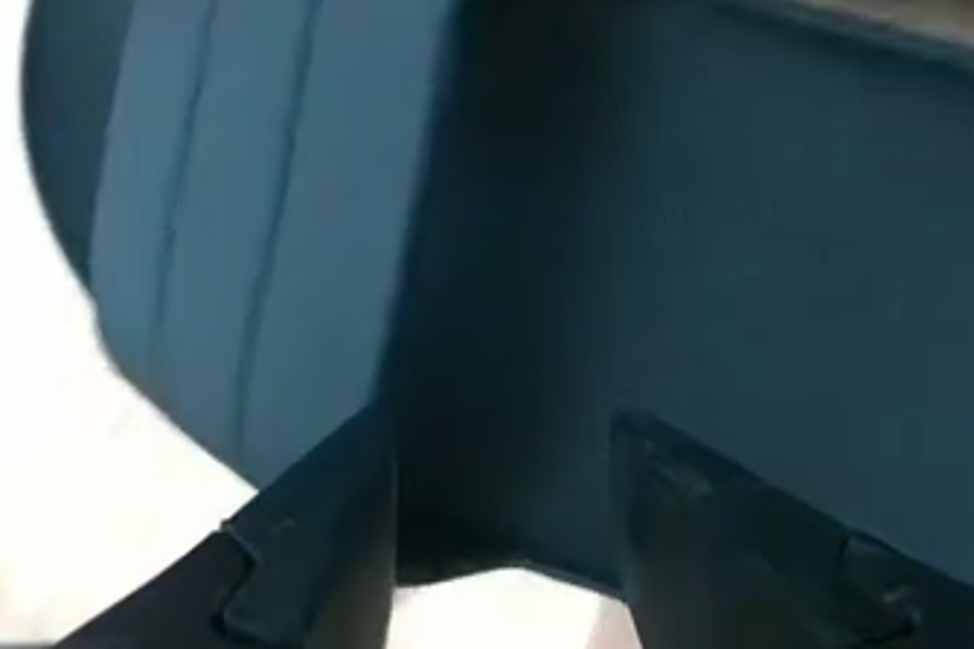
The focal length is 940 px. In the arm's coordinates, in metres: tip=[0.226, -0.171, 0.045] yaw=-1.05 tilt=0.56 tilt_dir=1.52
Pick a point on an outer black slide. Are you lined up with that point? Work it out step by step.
Outer black slide: pixel (705, 263)
Spot straight below the gripper: (584, 419)
Error right in the picture ≈ 0.016 m
Error up in the picture ≈ 0.022 m
Picture right, in the arm's axes = (cos(yaw), sin(yaw)) = (cos(-1.05), sin(-1.05)) = (0.498, -0.867)
Picture up, in the arm's axes = (-sin(yaw), cos(yaw)) = (0.867, 0.498)
Move = error right × picture right + error up × picture up = 0.016 × (0.498, -0.867) + 0.022 × (0.867, 0.498) = (0.027, -0.003) m
New position = tip + move = (0.226, -0.171) + (0.027, -0.003) = (0.253, -0.174) m
Length of the move = √(0.027² + (-0.003)²) = 0.027 m
Lined up (within 0.02 m)? 0.027 ≥ 0.02, so no
